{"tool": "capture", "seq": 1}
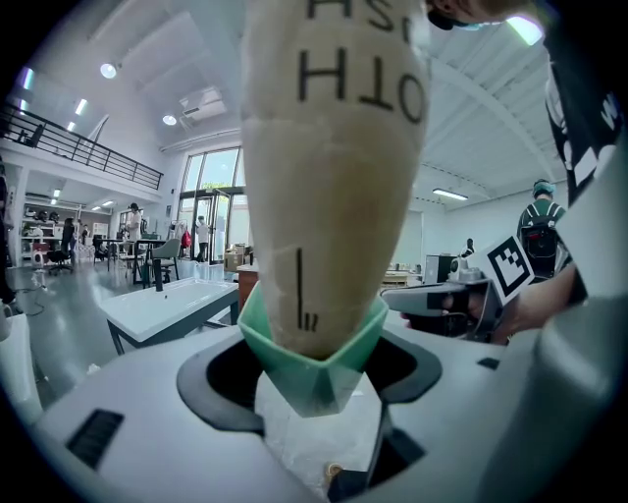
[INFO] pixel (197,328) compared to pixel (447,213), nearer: Pixel (197,328).
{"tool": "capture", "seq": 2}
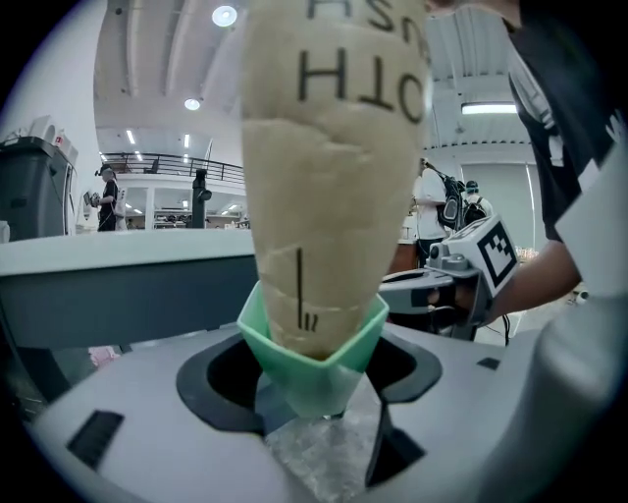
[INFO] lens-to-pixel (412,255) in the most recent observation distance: 0.90m.
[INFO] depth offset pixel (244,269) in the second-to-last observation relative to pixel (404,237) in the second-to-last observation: -2.91m.
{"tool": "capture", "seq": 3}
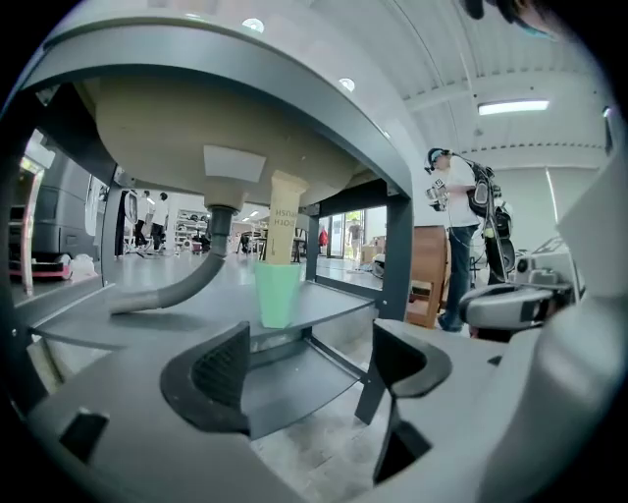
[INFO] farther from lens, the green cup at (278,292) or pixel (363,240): Pixel (363,240).
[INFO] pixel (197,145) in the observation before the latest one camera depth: 3.99m.
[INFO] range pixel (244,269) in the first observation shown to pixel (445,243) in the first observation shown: 6.27m.
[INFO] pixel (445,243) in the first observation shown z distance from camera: 4.38m.
